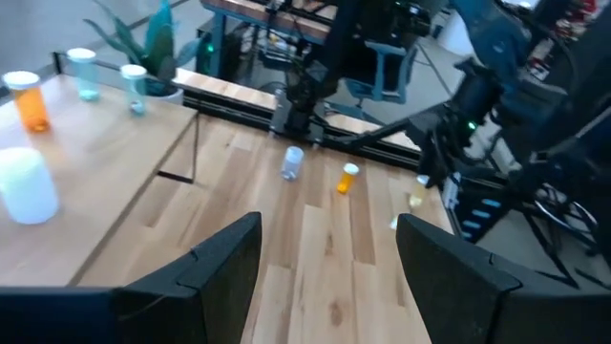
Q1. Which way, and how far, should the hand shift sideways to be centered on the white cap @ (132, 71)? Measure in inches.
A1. left: 9.1 inches

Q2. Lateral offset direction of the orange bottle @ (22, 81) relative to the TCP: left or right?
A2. left

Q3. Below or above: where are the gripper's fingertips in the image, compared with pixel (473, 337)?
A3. above

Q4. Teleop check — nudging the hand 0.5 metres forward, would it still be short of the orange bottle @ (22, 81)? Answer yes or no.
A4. no

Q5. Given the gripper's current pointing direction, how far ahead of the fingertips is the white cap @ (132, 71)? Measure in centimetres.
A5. approximately 30.6 centimetres

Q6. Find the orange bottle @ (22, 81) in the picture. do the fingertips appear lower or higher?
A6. lower

